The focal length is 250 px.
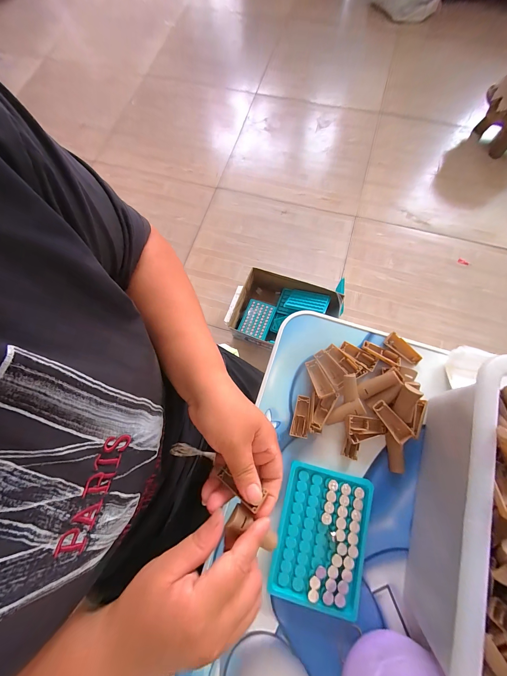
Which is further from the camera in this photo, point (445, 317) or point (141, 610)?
point (445, 317)

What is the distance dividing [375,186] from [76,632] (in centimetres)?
140.6

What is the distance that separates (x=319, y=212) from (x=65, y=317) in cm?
107.8

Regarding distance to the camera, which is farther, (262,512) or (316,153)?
(316,153)

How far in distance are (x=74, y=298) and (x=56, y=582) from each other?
0.663ft

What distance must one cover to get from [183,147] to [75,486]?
134.5 centimetres

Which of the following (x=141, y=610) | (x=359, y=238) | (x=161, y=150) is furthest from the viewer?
(x=161, y=150)

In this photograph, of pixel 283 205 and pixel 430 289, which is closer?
pixel 430 289

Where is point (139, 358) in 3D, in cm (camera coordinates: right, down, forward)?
(-10.2, 1.9, 22.3)

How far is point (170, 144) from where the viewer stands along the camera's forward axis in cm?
111.3

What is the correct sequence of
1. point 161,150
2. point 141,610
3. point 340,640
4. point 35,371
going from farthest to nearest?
point 161,150 > point 340,640 > point 141,610 > point 35,371

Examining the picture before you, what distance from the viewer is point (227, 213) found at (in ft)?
3.492

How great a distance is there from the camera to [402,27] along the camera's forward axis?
1.316m

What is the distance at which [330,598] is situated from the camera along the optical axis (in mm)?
260

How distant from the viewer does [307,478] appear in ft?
0.964

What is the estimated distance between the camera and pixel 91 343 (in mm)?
184

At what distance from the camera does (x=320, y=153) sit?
1146 mm

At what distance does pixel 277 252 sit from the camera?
0.977 metres

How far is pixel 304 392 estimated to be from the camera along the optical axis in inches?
12.78

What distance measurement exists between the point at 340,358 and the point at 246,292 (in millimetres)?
559

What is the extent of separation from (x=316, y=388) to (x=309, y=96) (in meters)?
1.480

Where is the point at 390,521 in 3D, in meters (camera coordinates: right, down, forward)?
(0.160, 0.214, 0.292)

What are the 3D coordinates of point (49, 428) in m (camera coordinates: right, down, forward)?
(-0.137, 0.060, 0.167)
